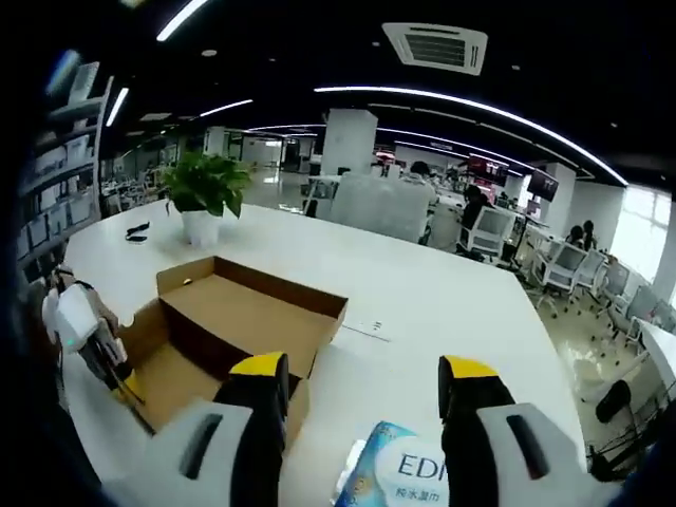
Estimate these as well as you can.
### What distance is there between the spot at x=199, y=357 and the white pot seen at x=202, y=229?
20.1 inches.

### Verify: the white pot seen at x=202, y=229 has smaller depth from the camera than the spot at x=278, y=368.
No.

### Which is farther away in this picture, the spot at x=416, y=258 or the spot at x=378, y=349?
The spot at x=416, y=258.

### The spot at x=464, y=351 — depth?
15.4 inches.

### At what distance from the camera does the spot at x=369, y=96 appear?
154.7 inches.

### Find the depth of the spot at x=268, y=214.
41.8 inches.

